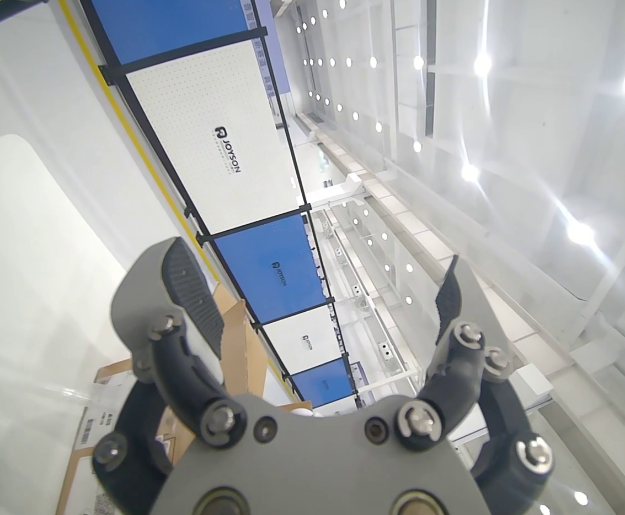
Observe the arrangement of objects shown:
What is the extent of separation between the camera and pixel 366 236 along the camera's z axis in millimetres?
13171

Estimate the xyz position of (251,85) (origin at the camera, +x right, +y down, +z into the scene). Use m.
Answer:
(-0.488, -1.364, 2.007)

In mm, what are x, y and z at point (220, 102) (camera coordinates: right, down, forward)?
(-735, -1244, 2039)

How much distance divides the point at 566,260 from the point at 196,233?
927.2cm

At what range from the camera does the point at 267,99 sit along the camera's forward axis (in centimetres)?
208.9

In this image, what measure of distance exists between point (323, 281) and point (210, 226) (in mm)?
1522

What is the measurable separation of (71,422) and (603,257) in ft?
31.089

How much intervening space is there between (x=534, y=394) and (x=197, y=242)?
800.7cm

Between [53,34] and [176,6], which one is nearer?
[53,34]

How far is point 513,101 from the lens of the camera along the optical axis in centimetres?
661.2

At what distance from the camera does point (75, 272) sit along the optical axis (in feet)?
1.411

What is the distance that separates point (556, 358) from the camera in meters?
6.706

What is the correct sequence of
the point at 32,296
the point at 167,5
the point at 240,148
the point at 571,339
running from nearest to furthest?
the point at 32,296
the point at 167,5
the point at 240,148
the point at 571,339

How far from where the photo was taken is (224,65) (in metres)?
1.894

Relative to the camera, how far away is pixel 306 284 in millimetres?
3393

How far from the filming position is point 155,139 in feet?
6.914

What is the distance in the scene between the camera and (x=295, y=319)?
147.42 inches

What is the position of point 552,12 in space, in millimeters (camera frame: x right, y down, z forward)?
(5382, -5513, 4785)

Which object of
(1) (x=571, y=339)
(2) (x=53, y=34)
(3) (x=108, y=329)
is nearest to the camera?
(3) (x=108, y=329)

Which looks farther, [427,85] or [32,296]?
[427,85]

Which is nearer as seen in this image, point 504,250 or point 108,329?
point 108,329

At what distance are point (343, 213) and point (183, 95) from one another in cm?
1168.5

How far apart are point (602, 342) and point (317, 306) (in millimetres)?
8511
